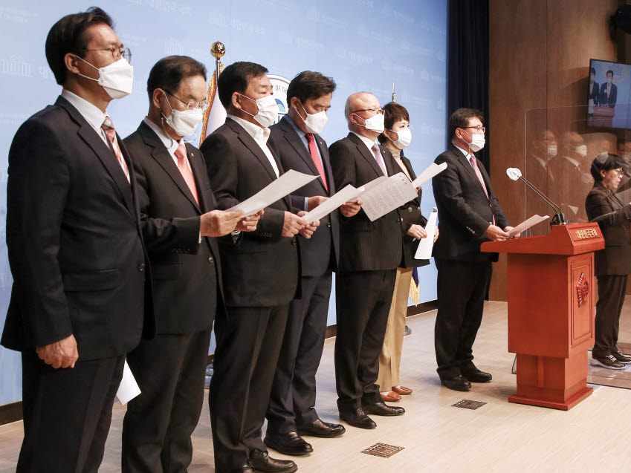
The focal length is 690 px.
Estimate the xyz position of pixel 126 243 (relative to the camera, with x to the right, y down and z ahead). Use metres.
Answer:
(-0.51, 0.02, 1.87)

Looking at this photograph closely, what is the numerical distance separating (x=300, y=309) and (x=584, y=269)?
191 centimetres

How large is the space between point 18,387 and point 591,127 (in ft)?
12.4

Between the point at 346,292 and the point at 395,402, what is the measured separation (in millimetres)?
910

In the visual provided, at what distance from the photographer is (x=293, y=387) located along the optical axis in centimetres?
325

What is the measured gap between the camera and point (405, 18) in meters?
7.29

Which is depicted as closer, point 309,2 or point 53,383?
point 53,383

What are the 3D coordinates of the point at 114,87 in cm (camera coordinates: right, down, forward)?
(-55, -40, 188)

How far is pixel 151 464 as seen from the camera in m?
2.18

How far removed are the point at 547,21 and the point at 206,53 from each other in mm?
4765

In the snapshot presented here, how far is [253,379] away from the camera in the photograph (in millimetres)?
2751

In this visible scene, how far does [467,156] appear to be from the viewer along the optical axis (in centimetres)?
435

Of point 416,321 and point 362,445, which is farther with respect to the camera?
point 416,321

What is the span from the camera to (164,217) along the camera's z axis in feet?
7.23

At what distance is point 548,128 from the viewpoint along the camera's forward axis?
470cm

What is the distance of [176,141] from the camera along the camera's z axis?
2353mm

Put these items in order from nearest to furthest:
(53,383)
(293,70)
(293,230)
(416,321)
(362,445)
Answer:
(53,383) → (293,230) → (362,445) → (293,70) → (416,321)

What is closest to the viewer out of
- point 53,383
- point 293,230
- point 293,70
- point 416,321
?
point 53,383

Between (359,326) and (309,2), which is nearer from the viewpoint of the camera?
(359,326)

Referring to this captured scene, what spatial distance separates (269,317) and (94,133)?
1130 mm

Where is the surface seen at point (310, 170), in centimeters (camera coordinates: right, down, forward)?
(-2, -30, 313)

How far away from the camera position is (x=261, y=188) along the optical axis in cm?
269

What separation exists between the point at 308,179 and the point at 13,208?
87cm
